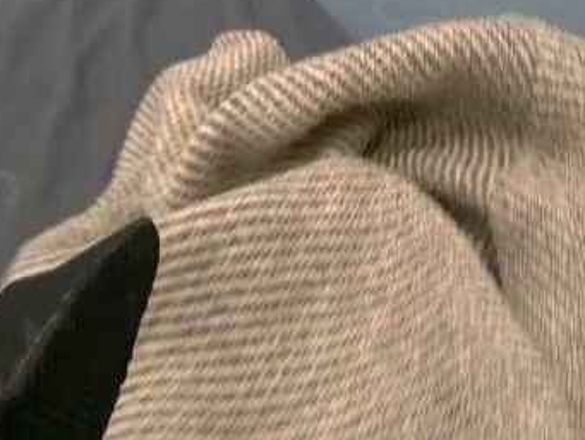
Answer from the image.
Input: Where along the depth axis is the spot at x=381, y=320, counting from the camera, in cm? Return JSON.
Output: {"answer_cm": 20.8}
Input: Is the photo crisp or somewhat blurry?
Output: The photo is somewhat blurry, with soft detail.
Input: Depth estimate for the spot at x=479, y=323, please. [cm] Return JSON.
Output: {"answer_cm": 20.0}
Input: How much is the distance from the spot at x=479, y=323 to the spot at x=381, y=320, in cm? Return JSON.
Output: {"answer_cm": 3.6}
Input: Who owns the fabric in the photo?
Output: The photo can't show who owns the fabric.
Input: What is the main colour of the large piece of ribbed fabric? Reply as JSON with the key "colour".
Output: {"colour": "beige"}
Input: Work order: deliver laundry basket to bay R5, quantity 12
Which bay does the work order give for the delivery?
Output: Bay R5
